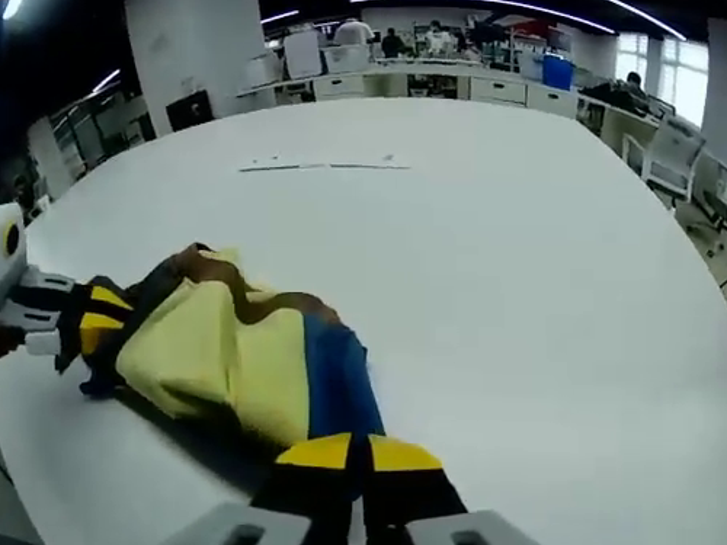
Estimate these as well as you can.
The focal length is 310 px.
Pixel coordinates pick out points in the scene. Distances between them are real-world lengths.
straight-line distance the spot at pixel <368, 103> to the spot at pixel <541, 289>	0.800 m.
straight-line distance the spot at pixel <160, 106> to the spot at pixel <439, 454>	3.393 m.
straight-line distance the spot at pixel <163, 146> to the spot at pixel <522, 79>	2.375 m.
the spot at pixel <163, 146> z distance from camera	0.922 m.
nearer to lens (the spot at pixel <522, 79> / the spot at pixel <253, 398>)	The spot at pixel <253, 398>.
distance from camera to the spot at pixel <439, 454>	0.136 m.
